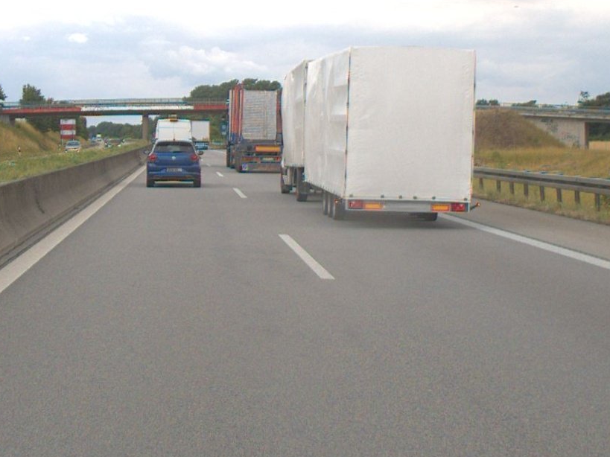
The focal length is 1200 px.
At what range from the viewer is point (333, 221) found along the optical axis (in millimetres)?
22025

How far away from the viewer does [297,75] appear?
2990 cm

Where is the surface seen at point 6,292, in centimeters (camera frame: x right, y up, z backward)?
(-295, -60, -1177)

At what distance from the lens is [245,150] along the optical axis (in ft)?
174

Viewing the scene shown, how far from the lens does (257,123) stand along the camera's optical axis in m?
62.4

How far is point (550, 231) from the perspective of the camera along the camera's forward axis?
20003 mm

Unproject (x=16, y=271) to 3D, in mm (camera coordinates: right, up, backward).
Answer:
(-3258, -465, -13458)

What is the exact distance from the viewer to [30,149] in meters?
28.3

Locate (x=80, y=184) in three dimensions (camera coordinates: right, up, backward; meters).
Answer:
(-5.37, 1.01, -28.41)

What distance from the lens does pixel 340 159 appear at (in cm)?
2221

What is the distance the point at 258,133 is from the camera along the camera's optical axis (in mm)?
62497

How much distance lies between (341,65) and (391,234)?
3898 millimetres

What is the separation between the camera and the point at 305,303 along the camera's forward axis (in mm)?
11175
